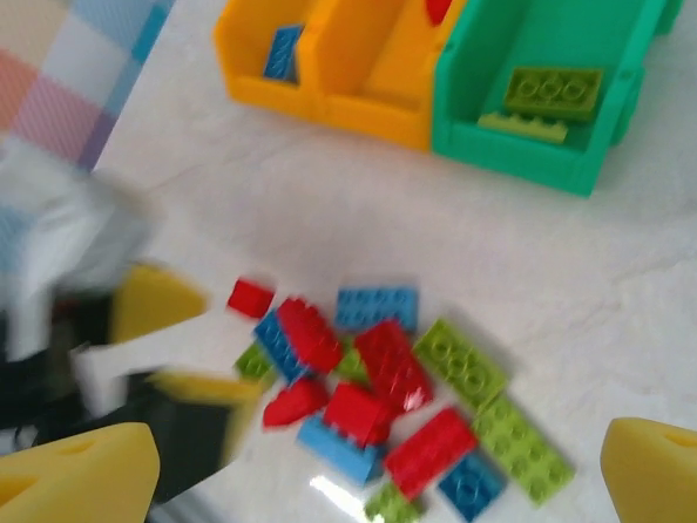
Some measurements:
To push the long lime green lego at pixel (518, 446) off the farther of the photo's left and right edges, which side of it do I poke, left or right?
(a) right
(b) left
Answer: (a)
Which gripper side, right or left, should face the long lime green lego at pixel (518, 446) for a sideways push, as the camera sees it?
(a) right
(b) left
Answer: (a)
